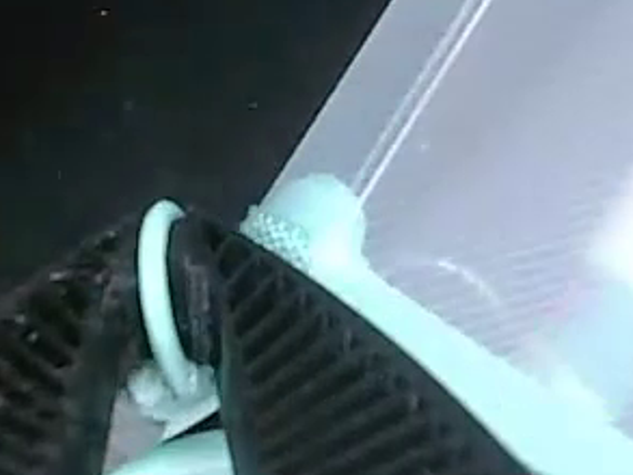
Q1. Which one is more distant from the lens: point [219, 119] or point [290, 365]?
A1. point [219, 119]

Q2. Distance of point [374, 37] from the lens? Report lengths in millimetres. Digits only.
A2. 164

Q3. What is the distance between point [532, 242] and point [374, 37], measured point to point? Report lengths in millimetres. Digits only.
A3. 46

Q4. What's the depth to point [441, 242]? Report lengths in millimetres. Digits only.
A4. 172

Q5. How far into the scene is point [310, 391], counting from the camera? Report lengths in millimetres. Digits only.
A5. 101

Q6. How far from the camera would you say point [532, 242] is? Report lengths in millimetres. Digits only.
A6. 176

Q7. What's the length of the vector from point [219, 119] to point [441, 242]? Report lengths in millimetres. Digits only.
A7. 44

